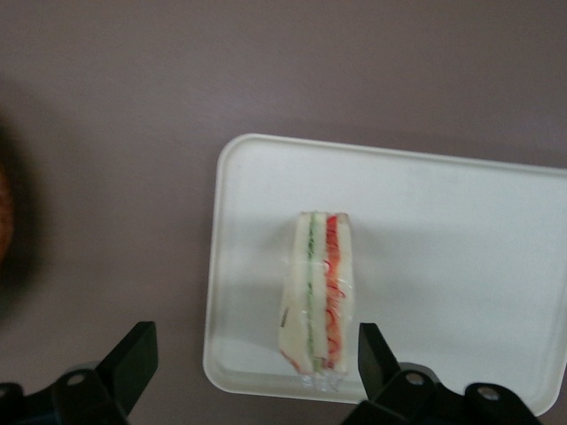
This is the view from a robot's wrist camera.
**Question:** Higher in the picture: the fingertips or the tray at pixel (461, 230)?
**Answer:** the tray at pixel (461, 230)

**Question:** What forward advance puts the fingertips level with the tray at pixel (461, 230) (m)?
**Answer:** 0.183

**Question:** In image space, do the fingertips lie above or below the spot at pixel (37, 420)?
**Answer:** above

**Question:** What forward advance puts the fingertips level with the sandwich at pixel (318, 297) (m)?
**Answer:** 0.113

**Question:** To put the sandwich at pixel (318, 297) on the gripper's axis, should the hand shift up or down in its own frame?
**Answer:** down

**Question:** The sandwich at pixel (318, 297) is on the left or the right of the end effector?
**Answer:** right

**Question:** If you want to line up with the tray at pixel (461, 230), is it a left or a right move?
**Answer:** right

